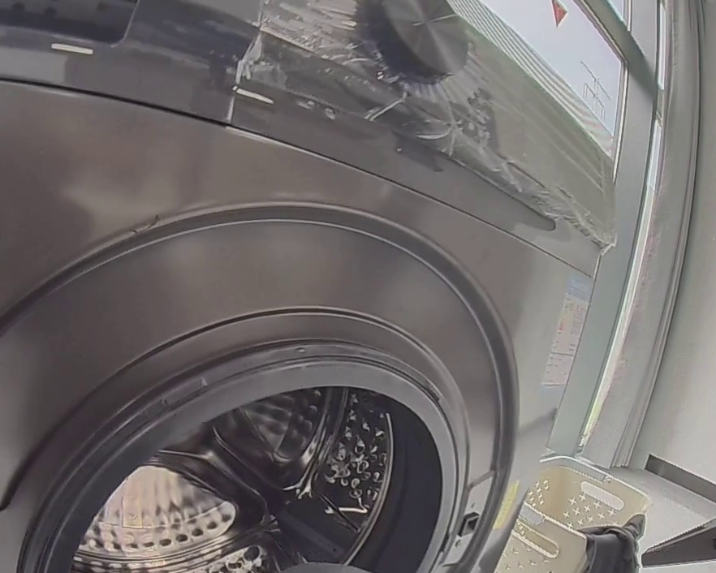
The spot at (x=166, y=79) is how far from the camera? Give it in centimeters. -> ~14.5 cm.
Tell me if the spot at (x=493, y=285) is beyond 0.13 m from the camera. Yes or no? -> Yes.
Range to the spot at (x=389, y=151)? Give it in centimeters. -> ~21.1 cm.
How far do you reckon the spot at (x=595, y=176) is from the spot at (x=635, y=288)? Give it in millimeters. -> ~1725 mm.
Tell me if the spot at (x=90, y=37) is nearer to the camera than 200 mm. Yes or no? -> Yes.
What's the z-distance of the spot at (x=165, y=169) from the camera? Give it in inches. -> ~6.0 in.
